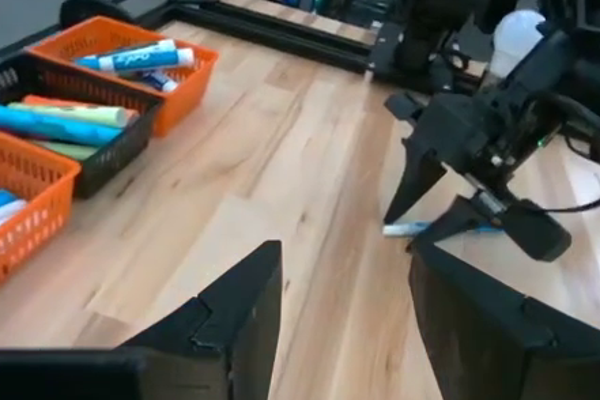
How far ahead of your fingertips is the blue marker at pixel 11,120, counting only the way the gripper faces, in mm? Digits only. 250
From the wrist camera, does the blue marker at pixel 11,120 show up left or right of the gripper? left
